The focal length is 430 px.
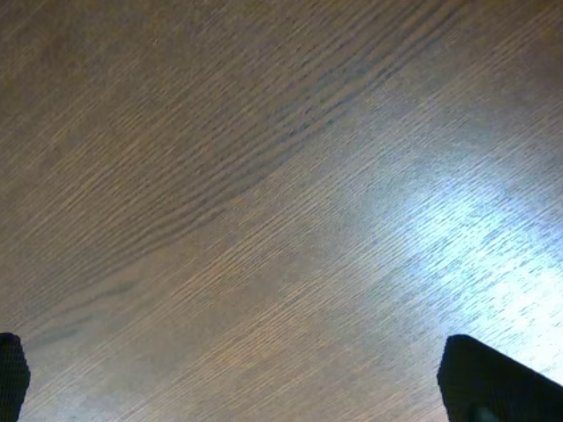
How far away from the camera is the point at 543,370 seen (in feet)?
1.07

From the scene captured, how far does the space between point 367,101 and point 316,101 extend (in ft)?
0.09

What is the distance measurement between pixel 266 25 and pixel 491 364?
192mm

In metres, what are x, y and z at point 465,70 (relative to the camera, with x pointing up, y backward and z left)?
(0.077, -0.245, -0.099)

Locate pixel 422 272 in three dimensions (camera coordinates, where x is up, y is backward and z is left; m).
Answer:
(-0.039, -0.286, -0.088)

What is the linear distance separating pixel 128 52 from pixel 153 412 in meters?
0.24

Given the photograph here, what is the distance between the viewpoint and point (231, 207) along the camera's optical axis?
0.25 meters

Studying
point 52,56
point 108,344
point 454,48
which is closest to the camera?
point 52,56

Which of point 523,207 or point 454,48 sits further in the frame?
point 523,207

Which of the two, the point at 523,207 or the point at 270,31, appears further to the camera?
the point at 523,207

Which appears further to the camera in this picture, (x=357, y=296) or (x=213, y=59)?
(x=357, y=296)

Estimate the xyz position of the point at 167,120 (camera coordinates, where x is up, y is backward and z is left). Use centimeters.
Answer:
(5.0, -23.2, 6.3)

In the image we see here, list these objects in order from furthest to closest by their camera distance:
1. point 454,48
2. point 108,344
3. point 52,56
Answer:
point 108,344
point 454,48
point 52,56

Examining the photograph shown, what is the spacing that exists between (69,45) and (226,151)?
10.0 cm

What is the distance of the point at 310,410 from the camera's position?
314 millimetres

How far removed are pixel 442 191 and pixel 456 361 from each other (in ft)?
0.62

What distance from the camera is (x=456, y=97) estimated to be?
24.9 centimetres

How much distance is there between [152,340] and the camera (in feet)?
0.92

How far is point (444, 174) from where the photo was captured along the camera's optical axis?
265mm

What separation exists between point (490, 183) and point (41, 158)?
0.26 metres

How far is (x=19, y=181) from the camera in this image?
9.13 inches

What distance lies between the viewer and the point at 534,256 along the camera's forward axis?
0.29 meters

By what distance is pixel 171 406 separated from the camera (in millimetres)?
299
